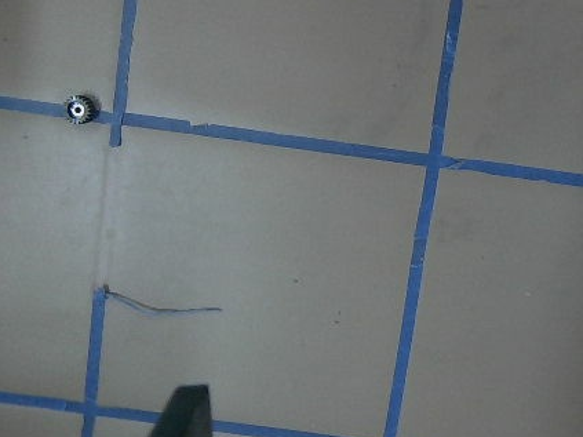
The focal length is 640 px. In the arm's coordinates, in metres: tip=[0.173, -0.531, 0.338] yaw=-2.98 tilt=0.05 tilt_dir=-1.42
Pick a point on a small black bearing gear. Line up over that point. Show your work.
Small black bearing gear: at (80, 106)
Spot straight below the gripper: (371, 212)
Offset right in the picture ≈ -0.220 m
Offset up in the picture ≈ 0.087 m
Picture right, in the arm's axes = (cos(yaw), sin(yaw)) = (cos(-2.98), sin(-2.98)) = (-0.987, -0.161)
Picture up, in the arm's axes = (-sin(yaw), cos(yaw)) = (0.161, -0.987)
Move = offset right × picture right + offset up × picture up = -0.220 × (-0.987, -0.161) + 0.087 × (0.161, -0.987) = (0.231, -0.050) m
Goal = tip + move = (0.173, -0.531) + (0.231, -0.050) = (0.404, -0.581) m
Distance to move = √(0.231² + (-0.050)²) = 0.236 m
Already lined up (within 0.02 m)? 0.236 ≥ 0.02, so no
